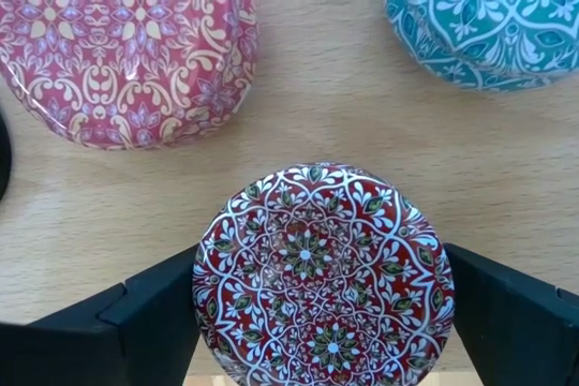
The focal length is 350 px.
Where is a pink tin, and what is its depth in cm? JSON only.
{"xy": [122, 64], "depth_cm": 7.9}
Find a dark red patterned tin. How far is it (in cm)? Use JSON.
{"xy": [321, 272], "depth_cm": 7.9}
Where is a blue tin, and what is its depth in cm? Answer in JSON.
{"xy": [504, 39], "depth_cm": 6.7}
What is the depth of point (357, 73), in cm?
10.7
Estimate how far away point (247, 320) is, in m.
0.082
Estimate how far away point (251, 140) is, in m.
0.116
